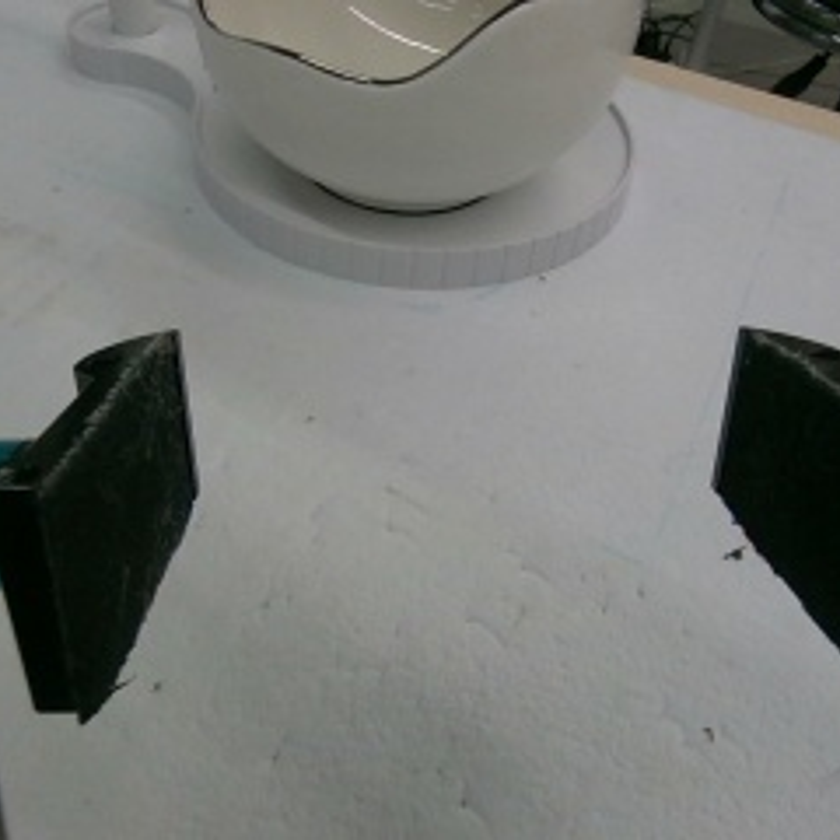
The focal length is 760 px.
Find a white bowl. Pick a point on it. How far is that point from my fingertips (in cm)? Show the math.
Where the fingertips would meet: pixel (454, 463), depth ≈ 11.2 cm
White bowl: pixel (418, 99), depth ≈ 19.2 cm
Ahead = object depth - fingertip depth = 19.2 - 11.2 = 8.0 cm
Right of the fingertips ≈ -0.3 cm
Down from the fingertips ≈ -8.7 cm
Straight-line distance = √(ahead² + right² + down²) = √(8.0² + (-0.3)² + (-8.7)²) = 11.8 cm
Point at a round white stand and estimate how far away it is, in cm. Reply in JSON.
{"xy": [516, 236], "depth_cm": 24.7}
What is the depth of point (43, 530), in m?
0.07
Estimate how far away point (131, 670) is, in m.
0.16
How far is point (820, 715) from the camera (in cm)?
16.0
